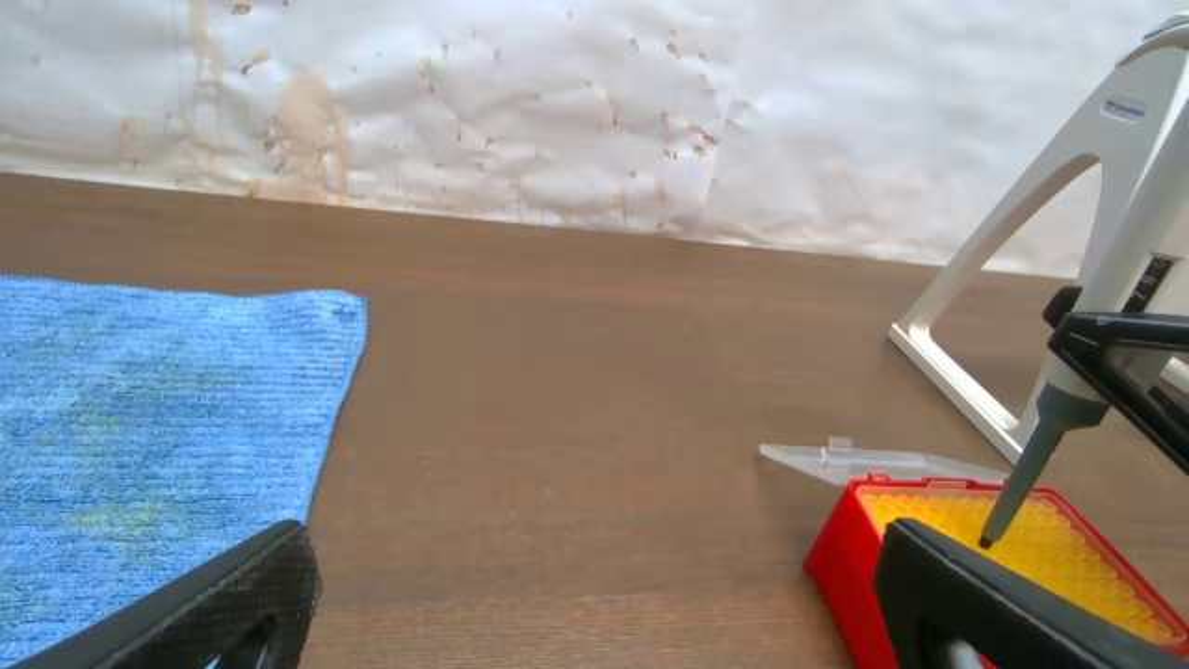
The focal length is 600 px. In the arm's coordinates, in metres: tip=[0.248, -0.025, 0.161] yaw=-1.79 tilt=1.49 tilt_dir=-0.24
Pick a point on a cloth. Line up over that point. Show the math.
Cloth: at (175, 389)
Going straight down, the gripper lands: below the picture
Offset right in the picture ≈ -0.213 m
Offset up in the picture ≈ 0.190 m
Picture right, in the arm's axes = (cos(yaw), sin(yaw)) = (cos(-1.79), sin(-1.79)) = (-0.217, -0.976)
Picture up, in the arm's axes = (-sin(yaw), cos(yaw)) = (0.976, -0.217)
Move = offset right × picture right + offset up × picture up = -0.213 × (-0.217, -0.976) + 0.190 × (0.976, -0.217) = (0.232, 0.167) m
Goal = tip + move = (0.248, -0.025) + (0.232, 0.167) = (0.480, 0.142) m
Distance to move = √(0.232² + 0.167²) = 0.286 m
Lined up to begin with (within 0.02 m)? 0.286 ≥ 0.02, so no
